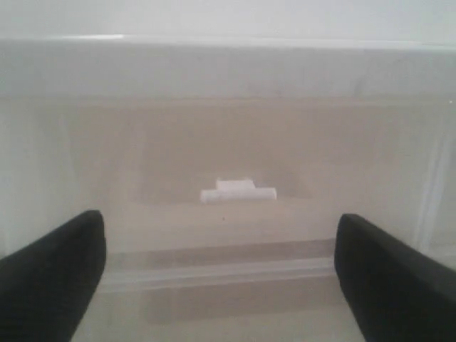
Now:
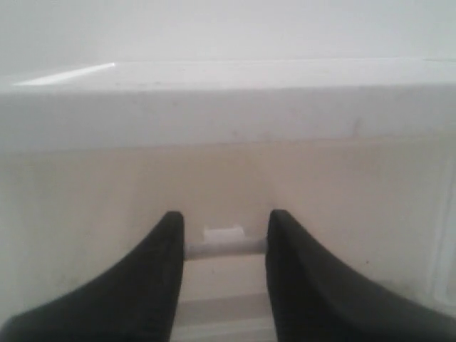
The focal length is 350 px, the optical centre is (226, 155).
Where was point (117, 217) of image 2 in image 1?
[137, 166]
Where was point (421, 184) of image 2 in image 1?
[414, 144]
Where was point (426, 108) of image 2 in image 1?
[421, 71]
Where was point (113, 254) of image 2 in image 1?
[132, 201]
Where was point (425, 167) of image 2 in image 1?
[418, 128]
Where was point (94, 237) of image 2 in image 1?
[115, 185]
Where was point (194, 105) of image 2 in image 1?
[214, 59]
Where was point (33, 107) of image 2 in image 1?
[70, 55]
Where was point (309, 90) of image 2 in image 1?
[318, 50]
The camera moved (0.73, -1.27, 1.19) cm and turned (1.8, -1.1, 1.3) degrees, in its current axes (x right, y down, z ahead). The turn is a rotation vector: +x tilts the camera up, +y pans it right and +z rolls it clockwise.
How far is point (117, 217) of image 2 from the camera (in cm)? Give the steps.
Match in image 1: (137, 166)
Lens distortion: small
Without the rotation = (137, 166) rotated by (-1.8, 1.1, -1.3) degrees = (144, 179)
Disparity in y = 179 − 217 = -38 px
Pixels from centre = 179 − 155 = 24 px
Depth = (focal length × move down − pixels from centre × move ahead) ÷ disparity = (350 × (-1.27) − 24 × 1.19) ÷ (-38) = (-444.5 − 28.56) ÷ (-38) = -473.06 ÷ (-38) = 12.4 cm
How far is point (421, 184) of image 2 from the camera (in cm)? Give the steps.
Match in image 1: (414, 144)
Lens distortion: small
Without the rotation = (414, 144) rotated by (-1.8, 1.1, -1.3) degrees = (422, 151)
Disparity in y = 151 − 184 = -33 px
Pixels from centre = 151 − 155 = -4 px
Depth = (focal length × move down − pixels from centre × move ahead) ÷ disparity = (350 × (-1.27) − (-4) × 1.19) ÷ (-33) = (-444.5 − (-4.76)) ÷ (-33) = -439.74 ÷ (-33) = 13.3 cm
